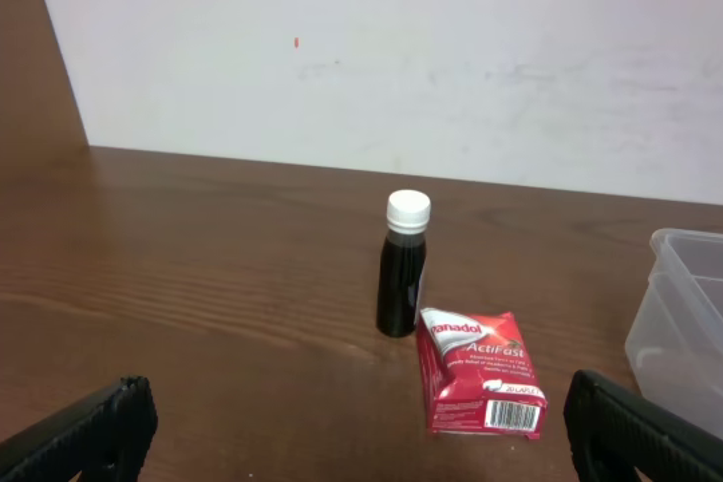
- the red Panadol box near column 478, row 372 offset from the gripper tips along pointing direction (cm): 13
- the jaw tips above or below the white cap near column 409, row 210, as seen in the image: below
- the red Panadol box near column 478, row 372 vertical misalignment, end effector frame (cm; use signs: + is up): -12
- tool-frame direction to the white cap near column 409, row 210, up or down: down
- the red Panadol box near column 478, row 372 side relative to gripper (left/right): right
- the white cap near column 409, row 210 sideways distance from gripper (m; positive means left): -0.04
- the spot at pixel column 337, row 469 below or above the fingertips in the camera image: below
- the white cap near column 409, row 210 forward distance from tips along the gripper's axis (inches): 8
